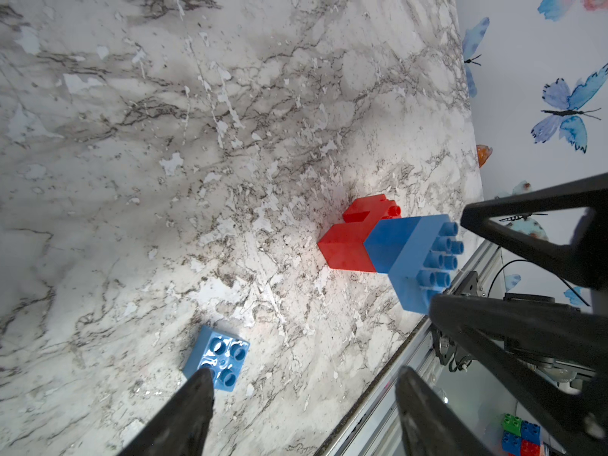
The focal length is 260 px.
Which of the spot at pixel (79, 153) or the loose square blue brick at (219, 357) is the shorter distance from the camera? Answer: spot at pixel (79, 153)
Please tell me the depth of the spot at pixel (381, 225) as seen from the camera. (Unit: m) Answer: 0.219
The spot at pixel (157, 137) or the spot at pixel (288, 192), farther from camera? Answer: spot at pixel (288, 192)
